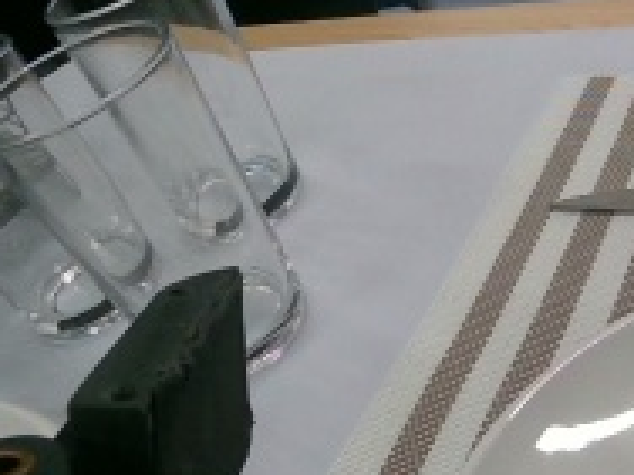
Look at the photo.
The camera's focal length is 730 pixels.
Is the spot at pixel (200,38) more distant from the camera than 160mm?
yes
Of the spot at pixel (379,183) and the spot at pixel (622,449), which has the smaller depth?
the spot at pixel (622,449)
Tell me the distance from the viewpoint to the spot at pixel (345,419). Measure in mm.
about 226mm
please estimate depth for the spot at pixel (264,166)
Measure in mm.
about 313mm
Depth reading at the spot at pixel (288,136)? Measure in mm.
about 378mm
